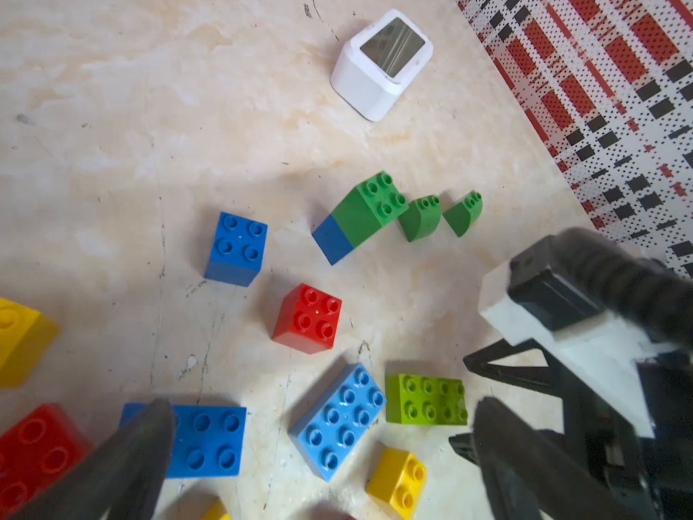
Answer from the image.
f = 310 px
Ignoring sideways offset, the blue square brick at (239, 240) is ahead of the fingertips along the tool axis by 114 mm.
The separation between the fingertips and the green brick at (424, 401) measures 172 mm.
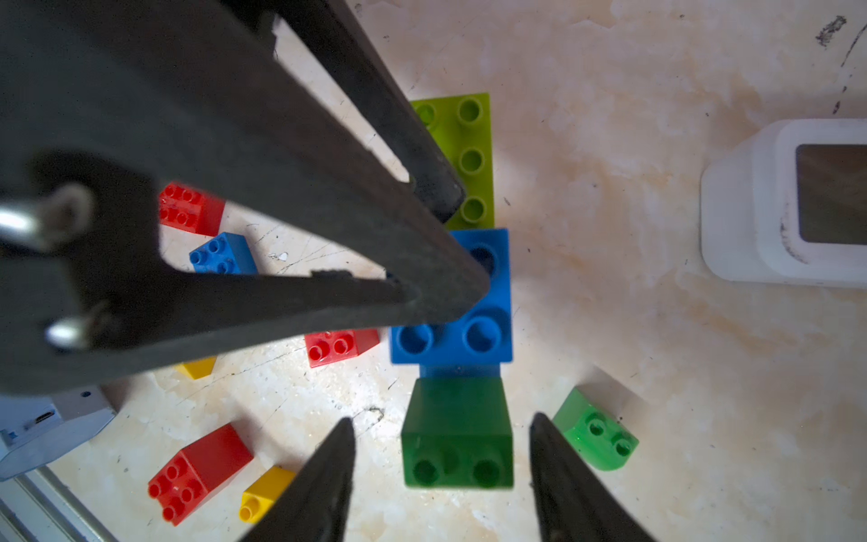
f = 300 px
The separation between the fingertips and the small green plastic brick at (455, 435) measures 16 mm.
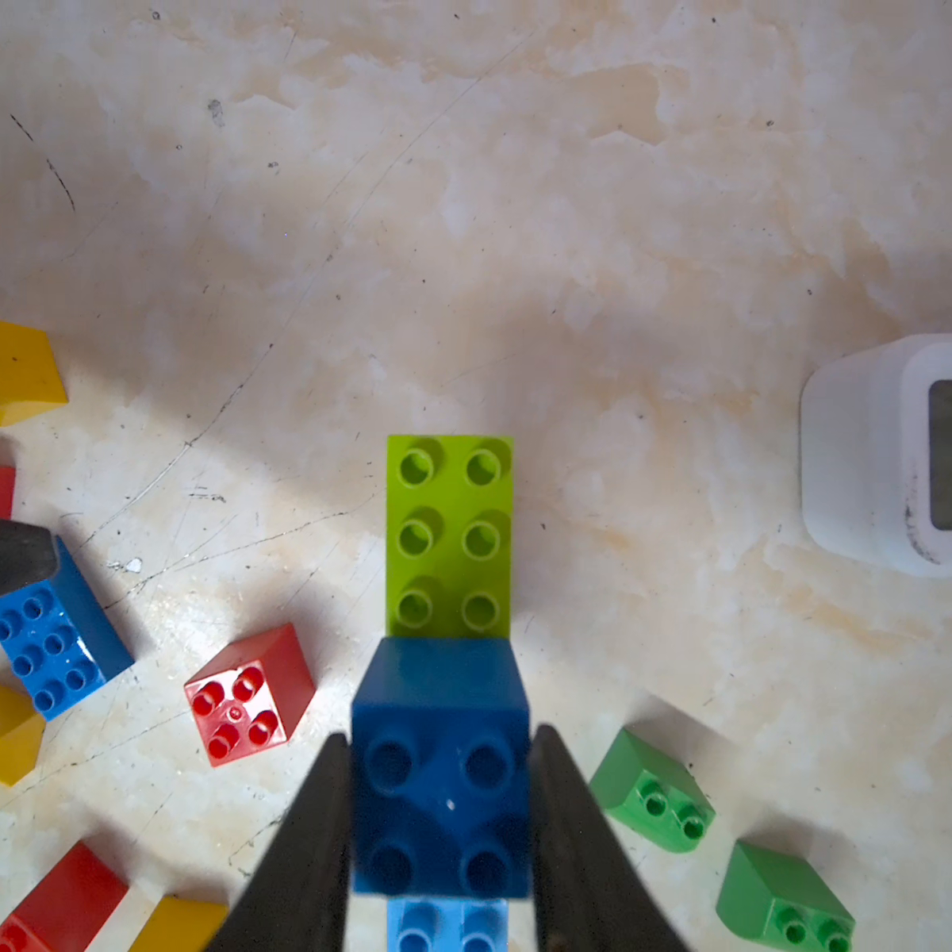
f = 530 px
The separation between the fingertips and the small green plastic brick at (449, 474) measures 61 mm.
